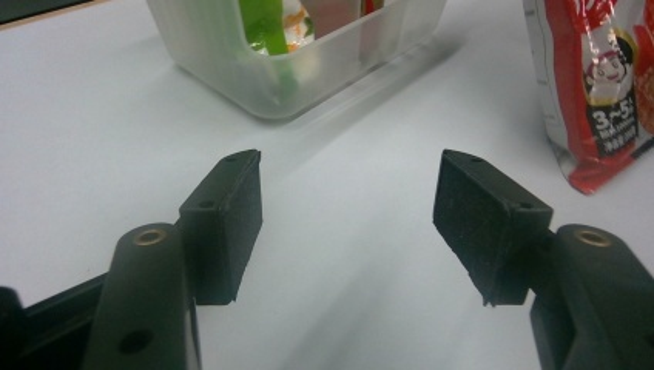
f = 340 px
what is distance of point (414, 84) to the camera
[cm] The depth of point (414, 84) is 26.7 cm.
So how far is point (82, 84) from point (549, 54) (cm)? The 3D distance between point (82, 84) and point (549, 54) comes to 31.5 cm.
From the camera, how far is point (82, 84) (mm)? Seen from the camera, point (82, 84) lies at a depth of 249 mm.
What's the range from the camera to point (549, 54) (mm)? Point (549, 54) sits 187 mm from the camera.
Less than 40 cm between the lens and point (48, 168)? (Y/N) Y
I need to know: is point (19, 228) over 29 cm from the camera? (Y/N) N
